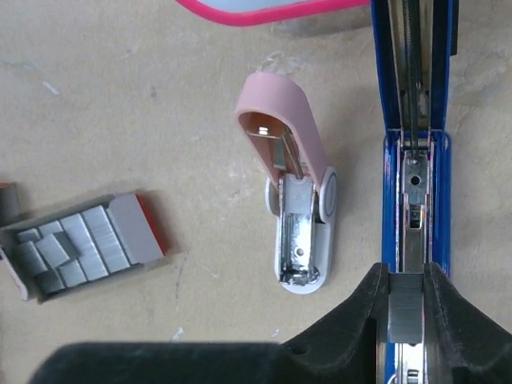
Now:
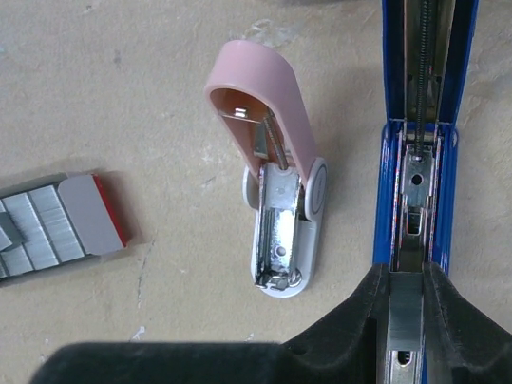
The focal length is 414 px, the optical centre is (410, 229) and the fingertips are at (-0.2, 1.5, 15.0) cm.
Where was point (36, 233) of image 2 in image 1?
[88, 248]
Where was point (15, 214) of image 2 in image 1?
[71, 233]
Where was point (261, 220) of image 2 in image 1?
[282, 224]
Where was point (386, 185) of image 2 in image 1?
[388, 188]
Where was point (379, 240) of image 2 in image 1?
[386, 237]
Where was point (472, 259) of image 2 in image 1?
[471, 250]
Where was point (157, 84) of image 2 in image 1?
[187, 112]
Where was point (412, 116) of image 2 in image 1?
[407, 125]
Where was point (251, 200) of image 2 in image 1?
[272, 207]
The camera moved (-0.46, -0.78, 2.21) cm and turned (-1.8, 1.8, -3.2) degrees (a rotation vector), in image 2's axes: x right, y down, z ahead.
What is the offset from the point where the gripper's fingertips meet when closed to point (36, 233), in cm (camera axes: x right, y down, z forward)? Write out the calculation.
Match in image 1: (88, 248)
Lens distortion: small
With the camera's turn undone = (88, 248) rotated by (1.8, -1.8, 3.2) degrees = (66, 216)
Parallax in x = 66 - 36 = 30 px
Pixels from centre = 66 - 410 = -344 px
Depth = (focal length · move right - pixels from centre · move ahead) / parallax = (414 · (-0.46) - (-344) · 2.21) / 30 = (-190.44 - (-760.24)) / 30 = 569.8 / 30 = 19.0 cm
Right of the camera ≈ -17.4 cm
Down from the camera ≈ 0.2 cm
From the fingertips = (right, down, depth) - fingertips = (-17.4, 0.2, 19.0) - (-0.2, 1.5, 15.0) = (-17.2, -1.3, 4.0) cm
If I closed now, would that point be between the fingertips? no
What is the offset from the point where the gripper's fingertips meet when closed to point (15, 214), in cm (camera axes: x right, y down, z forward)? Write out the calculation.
Match in image 1: (71, 233)
Lens distortion: small
With the camera's turn undone = (71, 233) rotated by (1.8, -1.8, 3.2) degrees = (49, 200)
Parallax in x = 49 - 15 = 34 px
Pixels from centre = 49 - 410 = -361 px
Depth = (focal length · move right - pixels from centre · move ahead) / parallax = (414 · (-0.46) - (-361) · 2.21) / 34 = (-190.44 - (-797.81)) / 34 = 607.37 / 34 = 17.9 cm
Right of the camera ≈ -17.3 cm
Down from the camera ≈ -0.6 cm
From the fingertips = (right, down, depth) - fingertips = (-17.3, -0.6, 17.9) - (-0.2, 1.5, 15.0) = (-17.1, -2.1, 2.9) cm
If I closed now, would that point be between the fingertips? no
